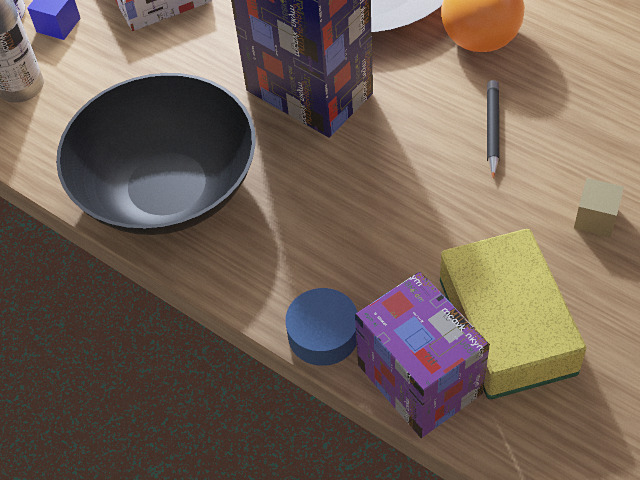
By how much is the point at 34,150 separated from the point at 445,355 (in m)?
0.43

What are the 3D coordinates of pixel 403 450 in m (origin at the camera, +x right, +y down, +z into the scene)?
(0.062, 0.155, 0.794)

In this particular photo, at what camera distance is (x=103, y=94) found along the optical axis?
911 millimetres

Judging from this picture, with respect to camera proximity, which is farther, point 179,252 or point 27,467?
point 27,467

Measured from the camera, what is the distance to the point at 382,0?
102.5cm

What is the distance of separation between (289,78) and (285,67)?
0.01m

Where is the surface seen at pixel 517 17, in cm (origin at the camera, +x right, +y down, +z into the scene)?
(17.3, -19.5, 94.5)

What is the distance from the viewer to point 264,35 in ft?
2.92

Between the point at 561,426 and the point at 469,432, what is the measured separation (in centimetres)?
6.6

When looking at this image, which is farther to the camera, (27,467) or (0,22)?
(27,467)

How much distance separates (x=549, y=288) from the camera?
2.596ft

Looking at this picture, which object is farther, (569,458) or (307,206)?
(307,206)

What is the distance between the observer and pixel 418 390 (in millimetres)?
718

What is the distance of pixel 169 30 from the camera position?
102.5 centimetres

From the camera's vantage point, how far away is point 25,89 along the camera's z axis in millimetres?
974

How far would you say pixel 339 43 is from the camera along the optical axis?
0.87 meters

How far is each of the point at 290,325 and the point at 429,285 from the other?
0.12 m
